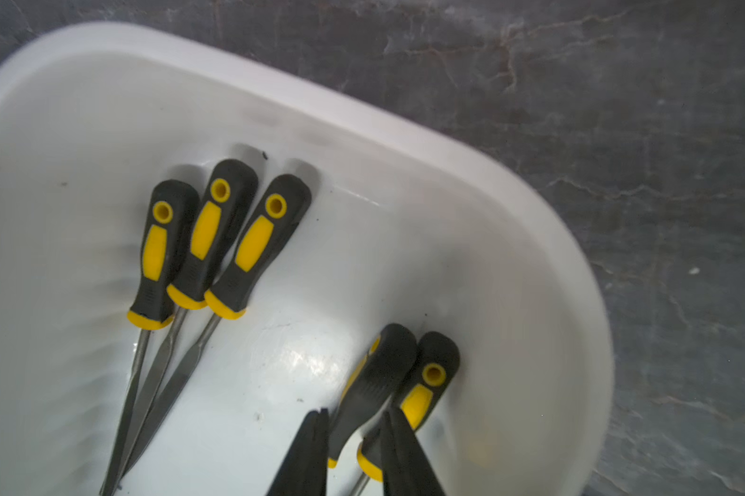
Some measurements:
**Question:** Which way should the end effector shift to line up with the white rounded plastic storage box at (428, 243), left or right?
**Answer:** right

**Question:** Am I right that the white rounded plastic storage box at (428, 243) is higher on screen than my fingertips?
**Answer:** yes

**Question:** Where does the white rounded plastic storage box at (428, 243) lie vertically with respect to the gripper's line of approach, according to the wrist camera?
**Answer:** 3.3cm up

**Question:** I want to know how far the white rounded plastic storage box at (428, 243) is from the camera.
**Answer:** 12.3cm

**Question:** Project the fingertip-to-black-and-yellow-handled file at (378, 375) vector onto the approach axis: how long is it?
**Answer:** 2.2cm

